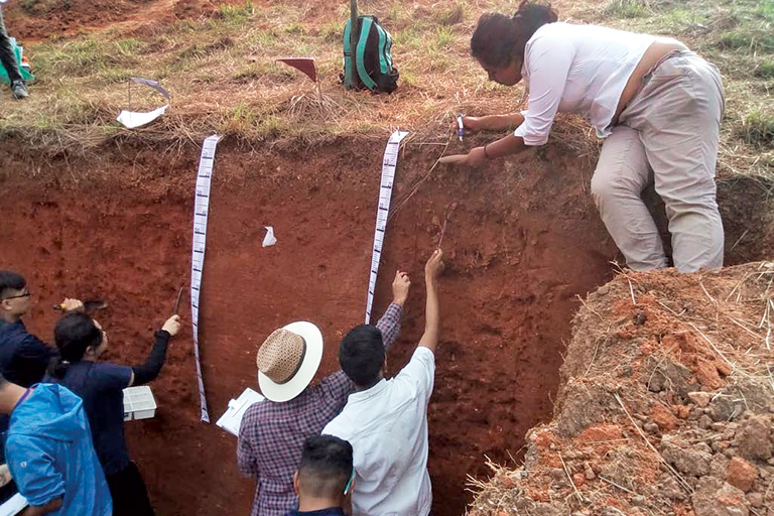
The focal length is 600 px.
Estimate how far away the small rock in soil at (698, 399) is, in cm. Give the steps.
Opposite edges: (688, 396), (712, 396)
Actual span ≈ 8.7 cm
Apparent span = 712 - 688 = 24 px
Distance from the camera = focal length · actual span / apparent span = 600 · 8.7 / 24 = 217.5 cm
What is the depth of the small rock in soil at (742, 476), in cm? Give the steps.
Opposite edges: (726, 465), (755, 482)
Actual span ≈ 10.1 cm
Apparent span = √((755 - 726)² + (482 - 465)²) = 34 px
Distance from the camera = focal length · actual span / apparent span = 600 · 10.1 / 34 = 178.2 cm
